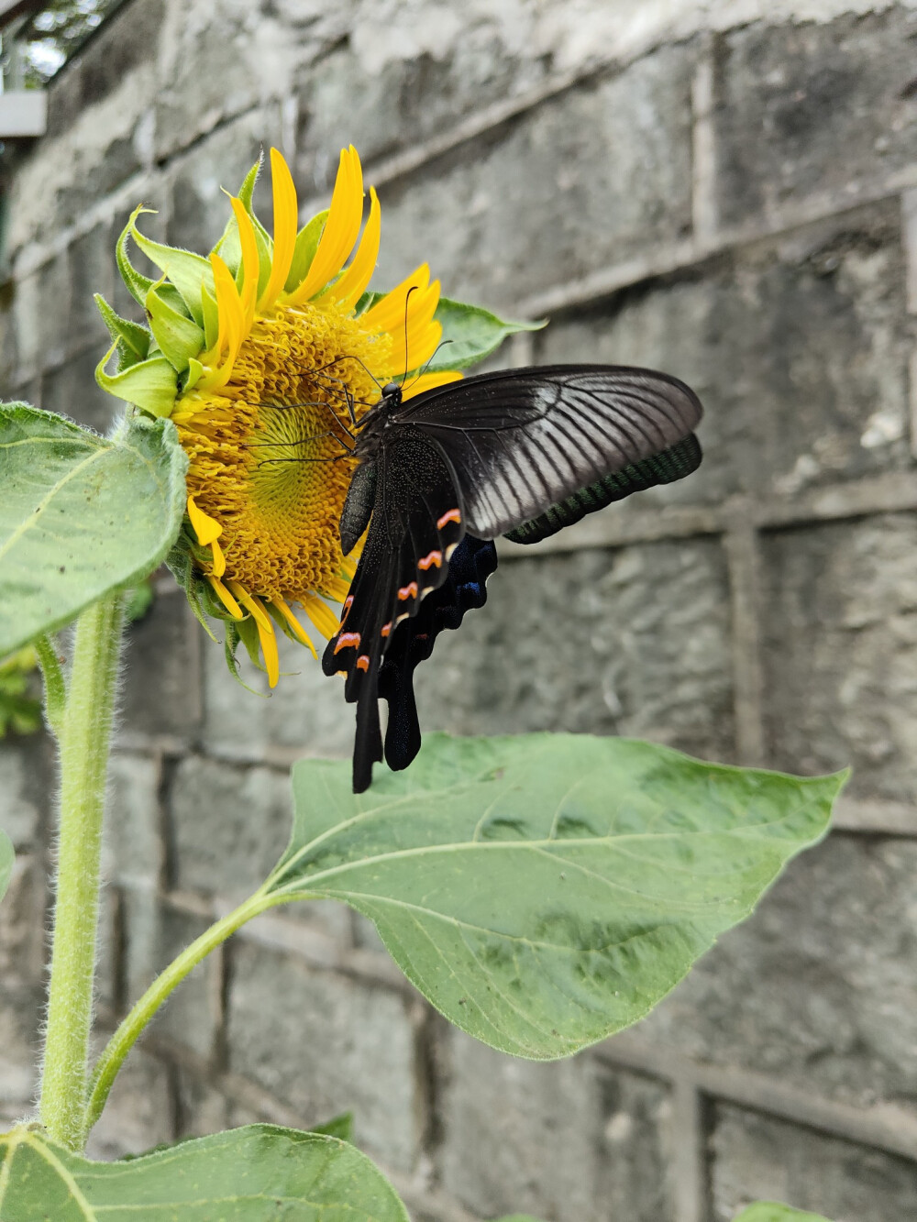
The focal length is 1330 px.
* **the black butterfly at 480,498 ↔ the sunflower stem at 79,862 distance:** 96 mm.
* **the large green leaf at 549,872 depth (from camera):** 251 mm.
